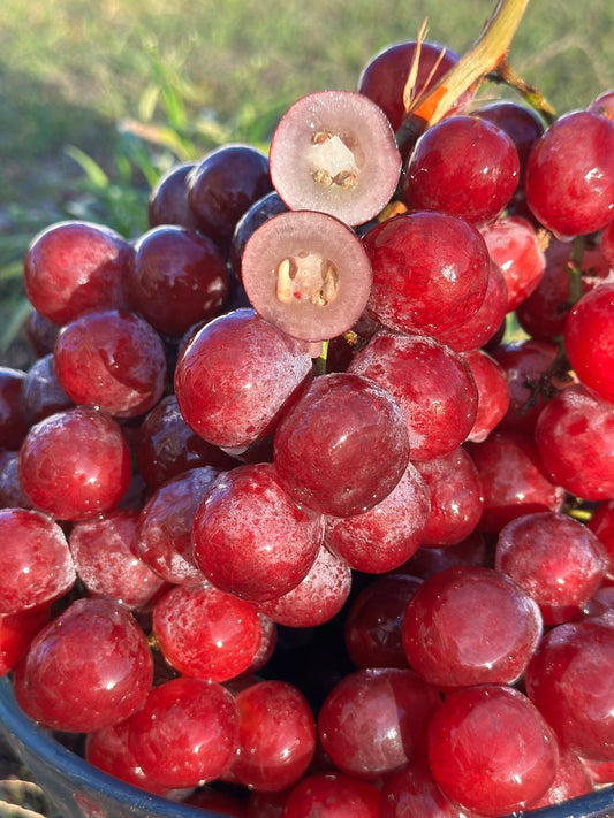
To fit around the red grape at pixel (x=341, y=445), the fingers should spread 2.3 centimetres.
Width-wise, the grape stem at pixel (x=525, y=91) comes in at 0.3 centimetres.
In reality, the halved grape at pixel (x=335, y=155) is 2.4 centimetres wide.
A straight line from the grape stem at pixel (x=525, y=91) to the halved grape at pixel (x=335, y=155) would be 5.6 centimetres long.
